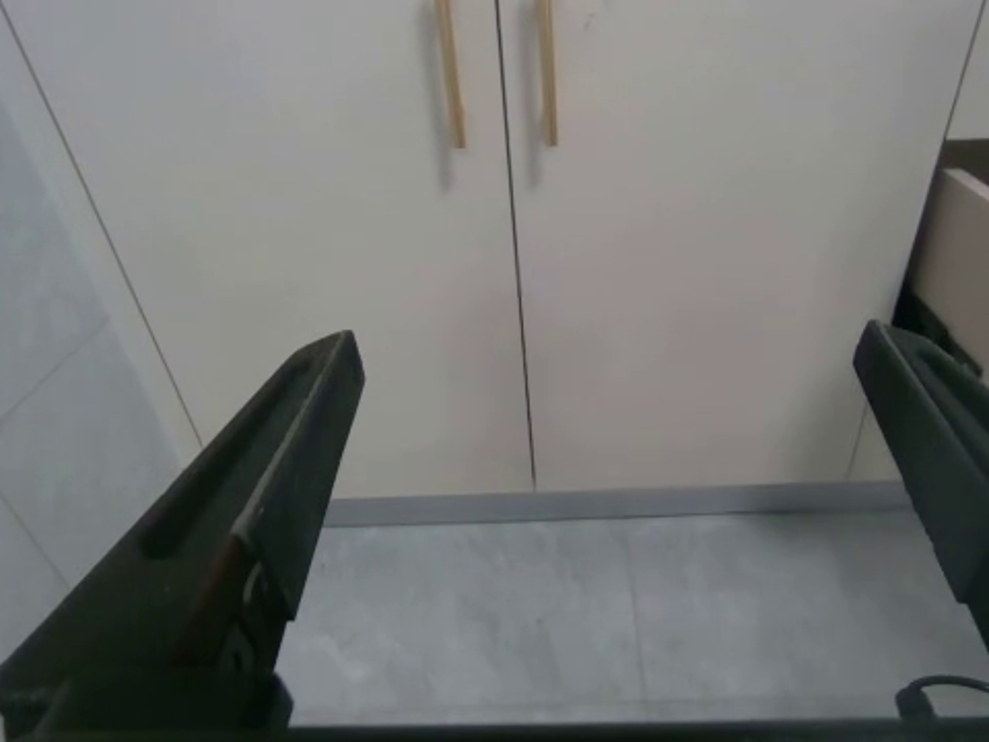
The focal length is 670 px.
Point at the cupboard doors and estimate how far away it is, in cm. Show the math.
Location: (732, 227)
Edge pixels: (520, 244), (907, 244)
Apparent span = 907 - 520 = 387 px
Physical span ≈ 40.4 cm
Depth = focal length * physical span / apparent span = 670 * 40.4 / 387 = 69.9 cm
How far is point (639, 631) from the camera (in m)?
0.888
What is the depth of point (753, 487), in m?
0.975
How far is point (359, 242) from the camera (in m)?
0.678
